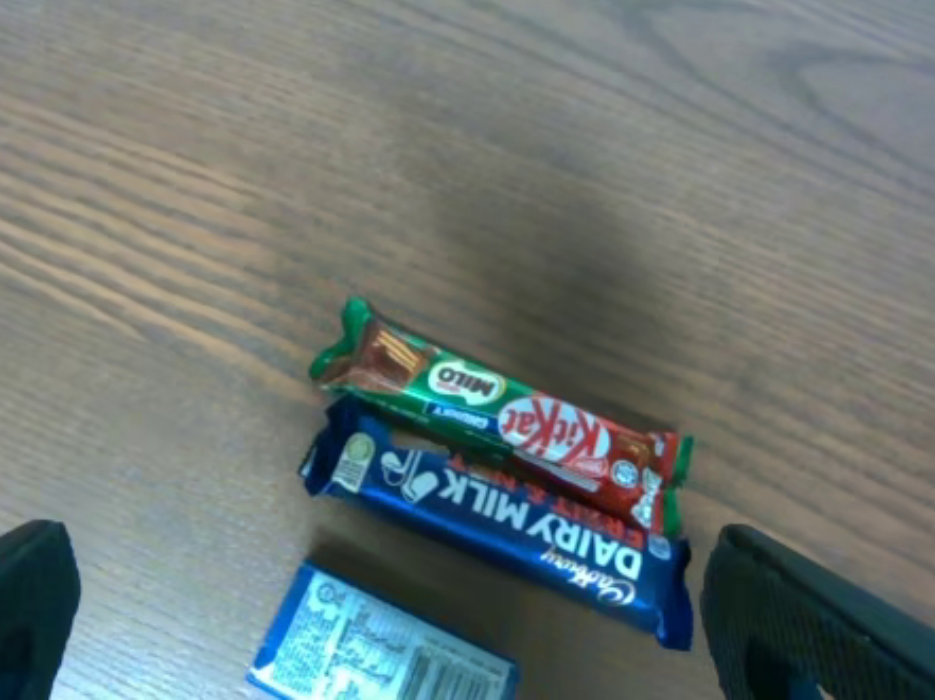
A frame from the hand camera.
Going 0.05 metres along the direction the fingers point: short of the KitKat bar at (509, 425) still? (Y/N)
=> Y
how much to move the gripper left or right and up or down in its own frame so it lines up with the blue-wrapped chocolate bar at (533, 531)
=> Go 5.1 centimetres to the right and 9.5 centimetres down.
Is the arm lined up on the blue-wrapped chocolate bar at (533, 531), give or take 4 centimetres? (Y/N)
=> N
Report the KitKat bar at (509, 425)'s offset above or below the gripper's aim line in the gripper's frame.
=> The TCP, moving up or down in the gripper's own frame to center on the KitKat bar at (509, 425), needs to go 6.8 centimetres down.
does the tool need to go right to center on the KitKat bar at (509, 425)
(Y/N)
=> Y
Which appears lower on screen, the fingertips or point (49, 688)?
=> In the photo, point (49, 688) appears lower than the fingertips.
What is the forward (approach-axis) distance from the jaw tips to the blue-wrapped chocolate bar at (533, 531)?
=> I'd say 10.7 centimetres.
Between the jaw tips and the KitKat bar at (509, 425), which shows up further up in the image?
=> In the image, the KitKat bar at (509, 425) appears further up.
